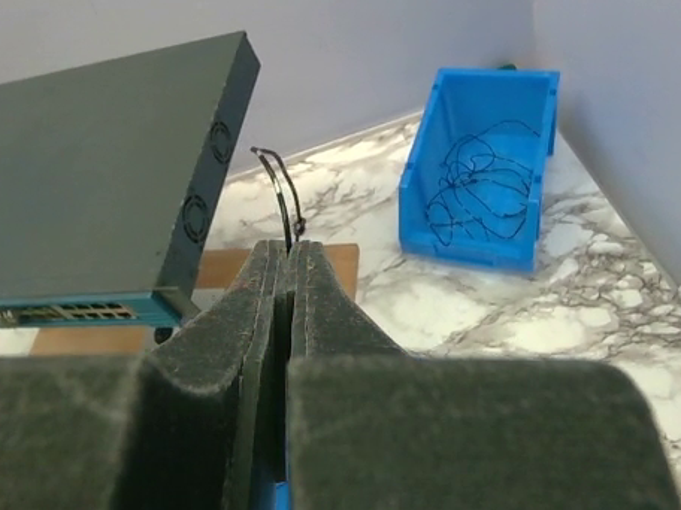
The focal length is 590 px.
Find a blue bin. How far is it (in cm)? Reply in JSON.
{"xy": [469, 187], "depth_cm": 77.0}
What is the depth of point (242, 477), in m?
0.062
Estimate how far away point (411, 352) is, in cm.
65.6
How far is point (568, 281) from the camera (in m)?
0.663
